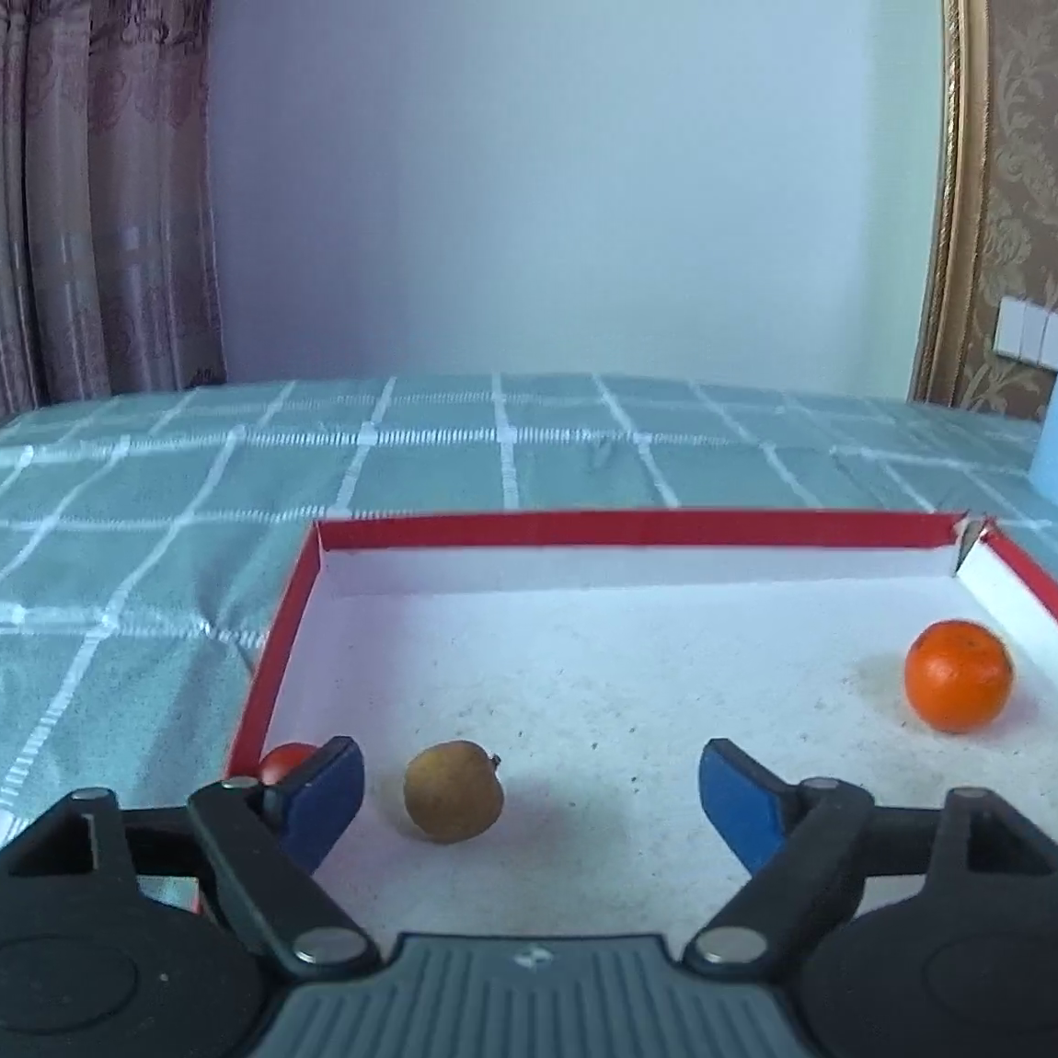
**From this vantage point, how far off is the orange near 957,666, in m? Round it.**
0.21 metres.

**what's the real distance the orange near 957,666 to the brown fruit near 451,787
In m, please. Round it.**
0.18 metres.

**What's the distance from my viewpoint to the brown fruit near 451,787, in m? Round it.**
0.17 metres.

